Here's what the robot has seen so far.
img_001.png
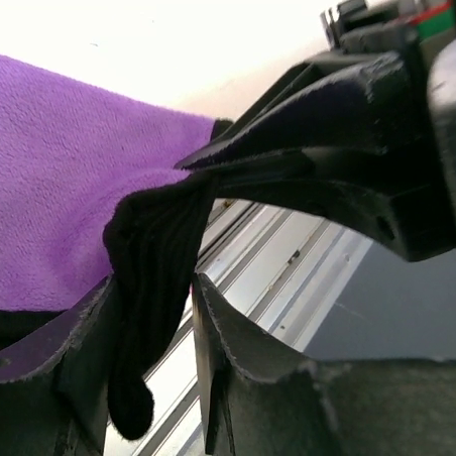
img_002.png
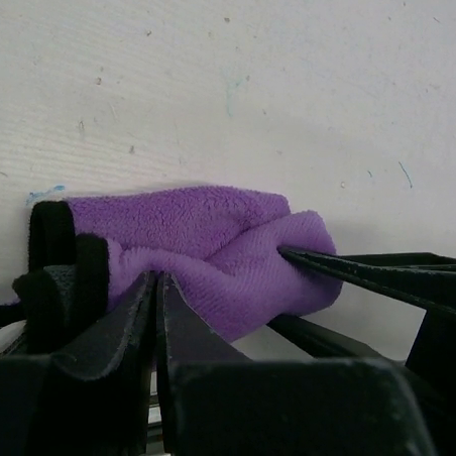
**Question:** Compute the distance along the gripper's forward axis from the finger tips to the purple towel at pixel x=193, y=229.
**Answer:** 2.6 cm

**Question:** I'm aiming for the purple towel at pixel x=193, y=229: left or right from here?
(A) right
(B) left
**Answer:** A

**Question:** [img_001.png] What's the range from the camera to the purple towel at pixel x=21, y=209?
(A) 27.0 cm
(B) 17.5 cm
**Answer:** B

